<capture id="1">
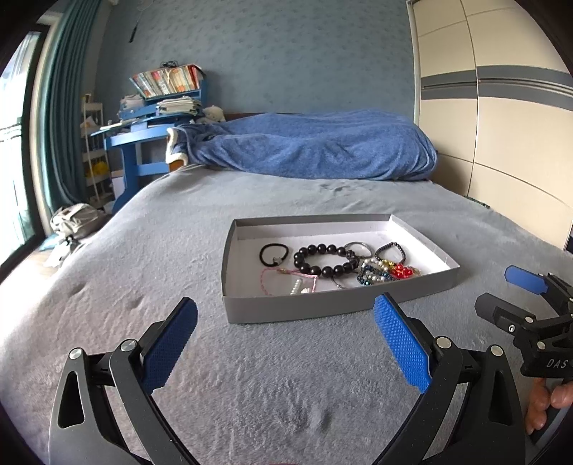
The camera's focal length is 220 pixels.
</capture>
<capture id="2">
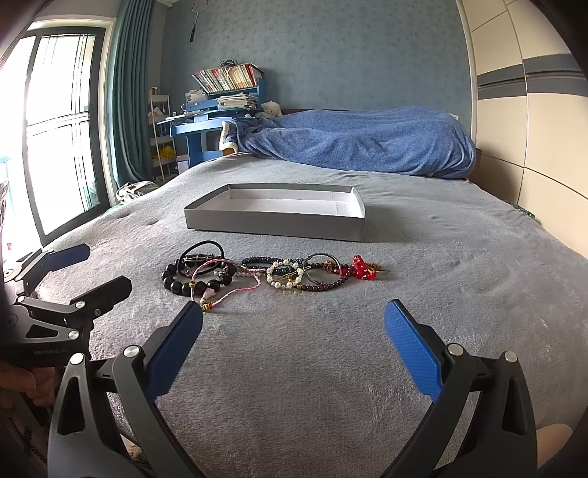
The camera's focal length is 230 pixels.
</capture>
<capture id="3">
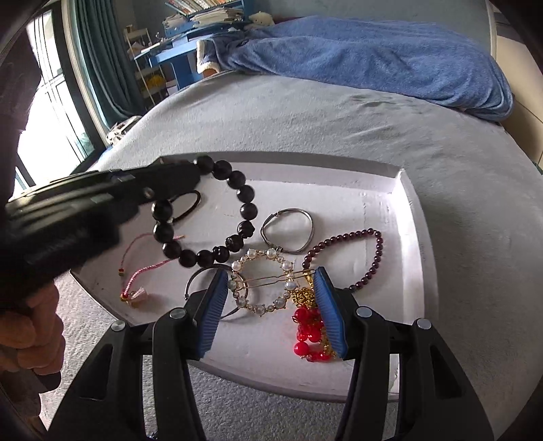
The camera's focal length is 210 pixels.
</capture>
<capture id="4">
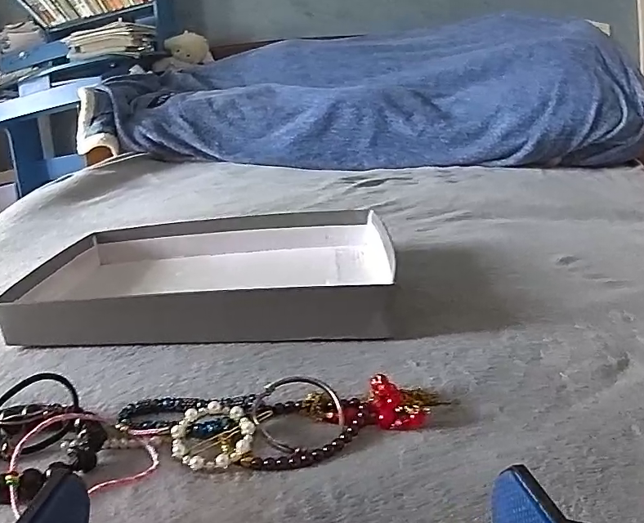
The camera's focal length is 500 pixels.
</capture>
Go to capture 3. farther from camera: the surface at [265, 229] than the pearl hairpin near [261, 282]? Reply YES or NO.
YES
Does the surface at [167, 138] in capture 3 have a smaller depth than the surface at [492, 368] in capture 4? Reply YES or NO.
NO
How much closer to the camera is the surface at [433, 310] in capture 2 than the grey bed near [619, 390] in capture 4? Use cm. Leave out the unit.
6.1
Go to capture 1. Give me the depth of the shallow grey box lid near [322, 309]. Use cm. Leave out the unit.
20.1
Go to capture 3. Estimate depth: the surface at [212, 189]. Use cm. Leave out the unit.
23.1
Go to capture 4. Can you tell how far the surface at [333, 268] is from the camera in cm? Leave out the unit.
43.4
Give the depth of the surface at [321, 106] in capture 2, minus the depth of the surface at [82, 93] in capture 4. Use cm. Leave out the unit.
52.9
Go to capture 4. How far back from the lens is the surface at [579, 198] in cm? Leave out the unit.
70.7
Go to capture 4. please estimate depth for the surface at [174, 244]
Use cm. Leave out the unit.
48.9
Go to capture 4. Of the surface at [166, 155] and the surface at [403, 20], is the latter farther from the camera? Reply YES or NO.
YES
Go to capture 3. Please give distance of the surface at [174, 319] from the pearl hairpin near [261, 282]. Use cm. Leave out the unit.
8.6
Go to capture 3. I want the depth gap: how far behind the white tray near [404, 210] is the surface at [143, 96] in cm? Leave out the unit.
132.2
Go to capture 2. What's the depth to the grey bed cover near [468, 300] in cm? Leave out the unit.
18.5
